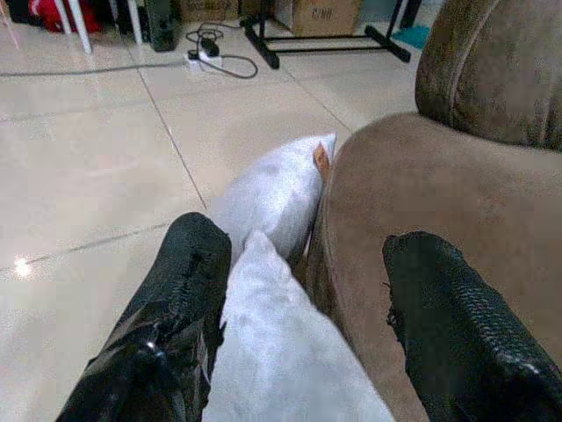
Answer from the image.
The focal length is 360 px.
Estimate the true distance between the surface at (82,35) and the surface at (303,140). Measure in centimeters. 129.3
Estimate the true distance between the surface at (456,84) and the surface at (96,241). Measure in centimeters. 75.6
Estimate the true distance between the surface at (524,122) and the surface at (85,273). Measure in centimeters. 82.0
From the camera's point of view, is the surface at (524,122) or the surface at (82,35) farther away? surface at (82,35)
depth of the surface at (96,241) relative to the surface at (303,140), how much more
Measure in centimeters. 23.9
Depth of the surface at (456,84) from the viewer? Measure in centimeters. 49.0
i need the depth for the surface at (491,61)
Measure in centimeters. 46.0
Judge whether the surface at (85,273) lies more than 51 cm away from the camera. Yes.
